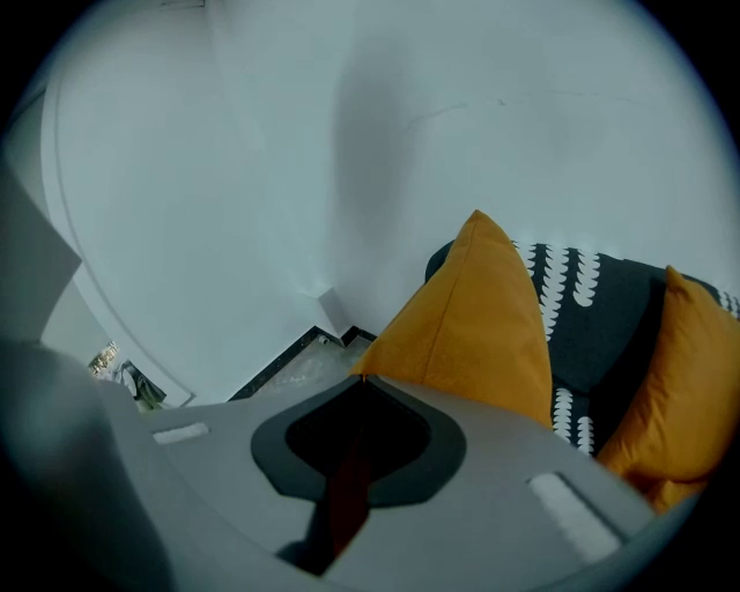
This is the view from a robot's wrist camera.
deeper of the surface at 323,375 and the surface at 379,248: the surface at 323,375
greater camera distance (the surface at 510,199, the surface at 363,294): the surface at 363,294
the surface at 271,150 camera depth: 55.7 cm
the surface at 510,199 to the surface at 363,294 straight line: 61.5 cm
range to the surface at 371,178: 42.4 cm
